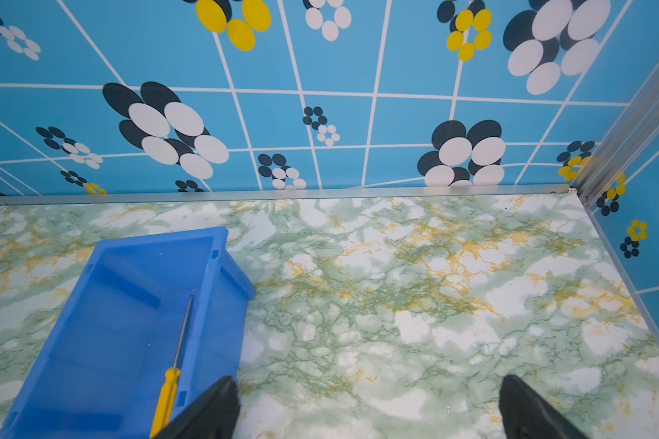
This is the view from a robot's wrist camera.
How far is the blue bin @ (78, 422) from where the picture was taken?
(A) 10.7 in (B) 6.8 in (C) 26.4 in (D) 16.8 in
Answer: (A)
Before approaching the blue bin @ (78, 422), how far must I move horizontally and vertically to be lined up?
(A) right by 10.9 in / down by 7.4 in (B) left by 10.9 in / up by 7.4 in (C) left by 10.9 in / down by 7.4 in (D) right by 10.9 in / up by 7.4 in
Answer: (C)
